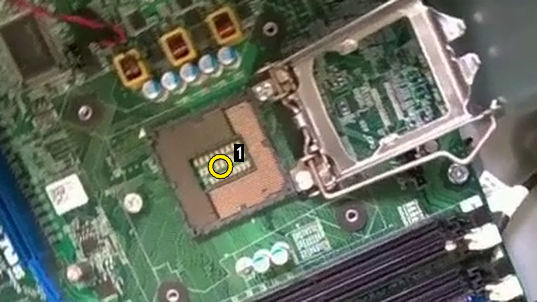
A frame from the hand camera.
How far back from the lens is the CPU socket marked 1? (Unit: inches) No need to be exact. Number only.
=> 8
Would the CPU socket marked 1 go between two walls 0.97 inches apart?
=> no
